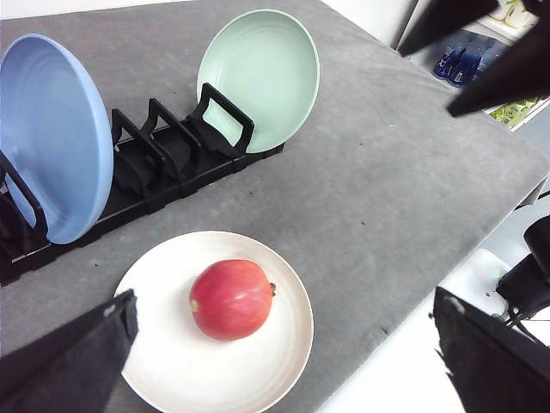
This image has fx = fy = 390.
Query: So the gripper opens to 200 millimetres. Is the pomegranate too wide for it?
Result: no
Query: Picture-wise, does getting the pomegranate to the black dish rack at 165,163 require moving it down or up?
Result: up
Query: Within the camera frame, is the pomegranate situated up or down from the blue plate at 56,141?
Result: down
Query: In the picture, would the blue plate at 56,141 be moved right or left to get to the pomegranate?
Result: right
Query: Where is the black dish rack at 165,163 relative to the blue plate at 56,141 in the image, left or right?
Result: right
